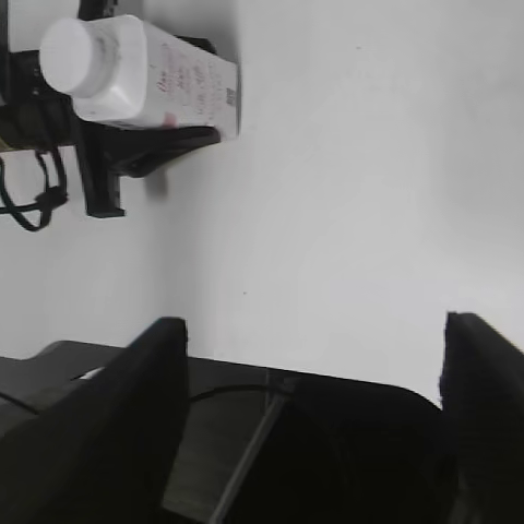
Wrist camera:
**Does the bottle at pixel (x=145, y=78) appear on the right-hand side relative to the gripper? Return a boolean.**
false

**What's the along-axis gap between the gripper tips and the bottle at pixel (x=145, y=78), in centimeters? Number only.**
21.8

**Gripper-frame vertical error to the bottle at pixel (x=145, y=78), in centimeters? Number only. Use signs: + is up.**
3.2

